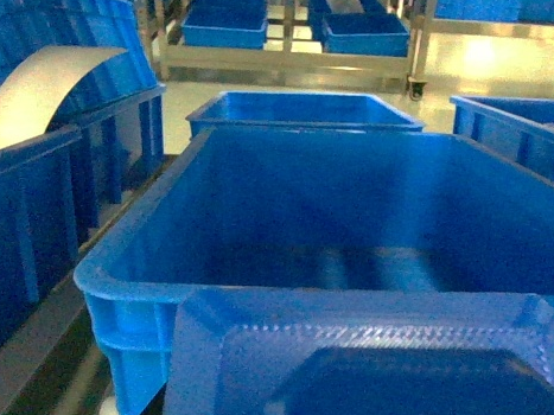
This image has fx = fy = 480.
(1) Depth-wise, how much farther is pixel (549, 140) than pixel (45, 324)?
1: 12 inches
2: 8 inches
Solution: 2
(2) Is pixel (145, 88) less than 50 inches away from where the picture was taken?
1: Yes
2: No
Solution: 1
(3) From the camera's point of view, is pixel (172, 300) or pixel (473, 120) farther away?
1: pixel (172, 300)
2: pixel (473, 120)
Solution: 2
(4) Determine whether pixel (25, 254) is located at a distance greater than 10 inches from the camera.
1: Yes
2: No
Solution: 1
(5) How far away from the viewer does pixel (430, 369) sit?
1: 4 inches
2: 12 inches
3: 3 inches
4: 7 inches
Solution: 3
